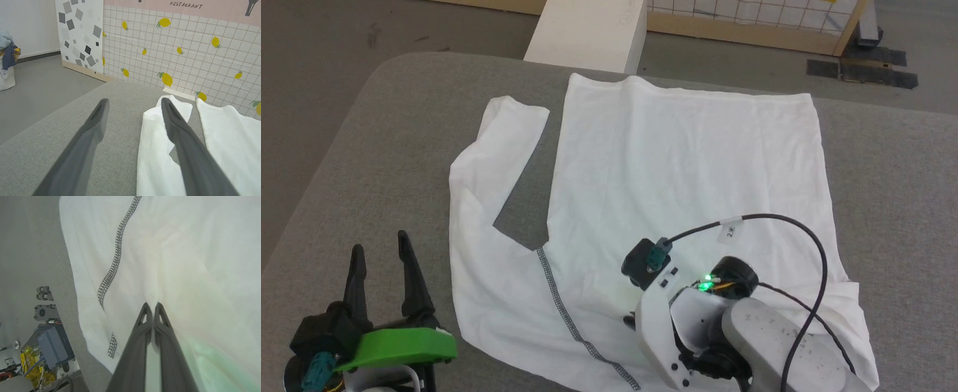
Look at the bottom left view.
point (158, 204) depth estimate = 119mm.
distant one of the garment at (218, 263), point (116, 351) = Point (116, 351).
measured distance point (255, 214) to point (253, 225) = 10mm.
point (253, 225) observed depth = 93mm.
